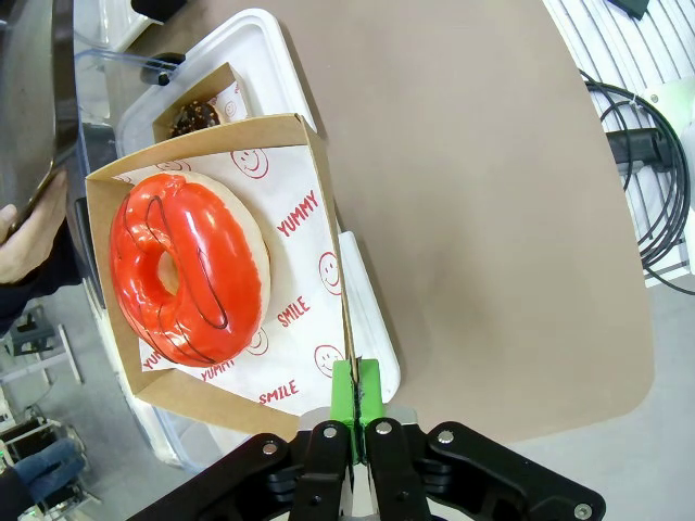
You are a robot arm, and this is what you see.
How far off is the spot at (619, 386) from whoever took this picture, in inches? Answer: 11.9 in
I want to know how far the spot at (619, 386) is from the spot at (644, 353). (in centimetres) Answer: 4.1 cm
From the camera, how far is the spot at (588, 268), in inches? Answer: 11.9 in
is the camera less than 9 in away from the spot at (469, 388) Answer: No
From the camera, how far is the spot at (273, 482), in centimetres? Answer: 9.0 cm
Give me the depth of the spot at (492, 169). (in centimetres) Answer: 32.3 cm
